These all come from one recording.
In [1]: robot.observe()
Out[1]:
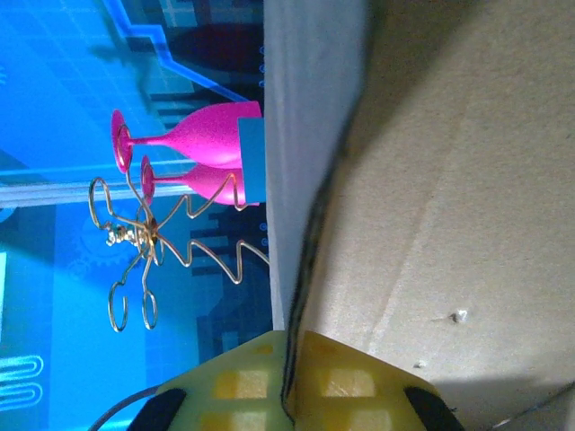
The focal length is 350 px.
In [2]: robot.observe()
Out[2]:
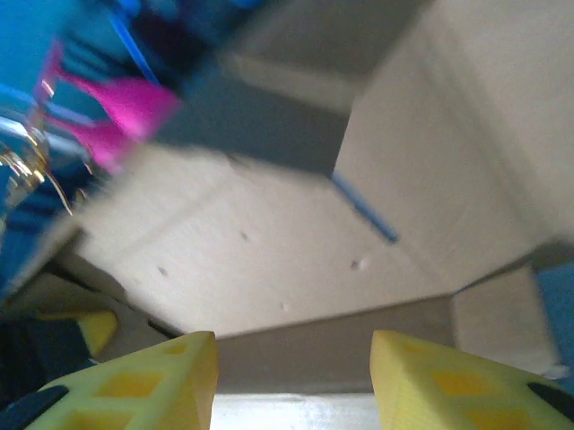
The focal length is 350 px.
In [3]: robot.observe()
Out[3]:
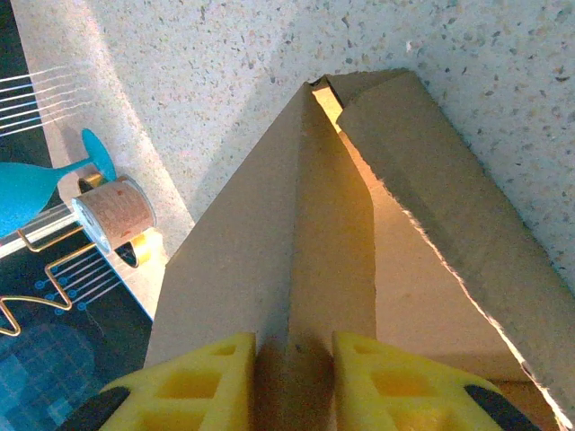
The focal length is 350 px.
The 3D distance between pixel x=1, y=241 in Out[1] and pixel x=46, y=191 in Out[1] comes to 0.144m.
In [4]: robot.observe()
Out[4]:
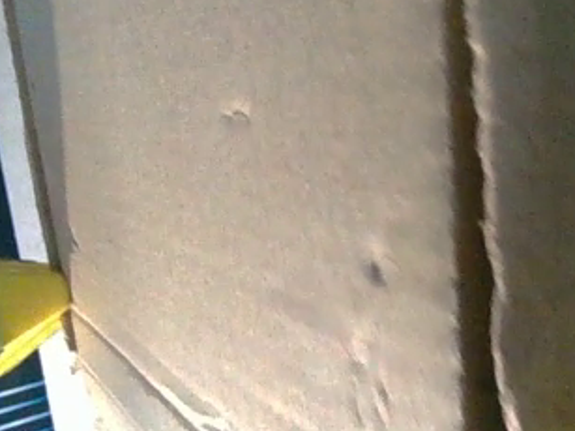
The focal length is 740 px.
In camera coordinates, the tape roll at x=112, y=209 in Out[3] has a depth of 0.391m.
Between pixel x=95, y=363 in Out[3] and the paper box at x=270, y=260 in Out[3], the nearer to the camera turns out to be the paper box at x=270, y=260 in Out[3].
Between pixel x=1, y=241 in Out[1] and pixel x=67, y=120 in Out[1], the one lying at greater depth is pixel x=1, y=241 in Out[1].
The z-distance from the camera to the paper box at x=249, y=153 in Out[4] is 0.142m.
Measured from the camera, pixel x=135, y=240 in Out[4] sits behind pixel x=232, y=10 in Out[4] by 0.084m.
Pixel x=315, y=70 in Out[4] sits 0.116m from the camera.
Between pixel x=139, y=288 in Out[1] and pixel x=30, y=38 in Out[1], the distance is 0.523m.
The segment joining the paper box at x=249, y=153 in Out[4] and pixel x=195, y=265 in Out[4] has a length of 0.048m.
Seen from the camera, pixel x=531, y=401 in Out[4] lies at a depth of 0.088m.
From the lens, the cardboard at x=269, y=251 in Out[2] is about 0.197m away.
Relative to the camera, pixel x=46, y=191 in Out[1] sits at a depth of 0.771m.
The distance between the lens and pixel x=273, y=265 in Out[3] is 0.107m.
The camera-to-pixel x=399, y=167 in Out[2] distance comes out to 0.137m.
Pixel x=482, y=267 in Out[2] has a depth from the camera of 0.164m.
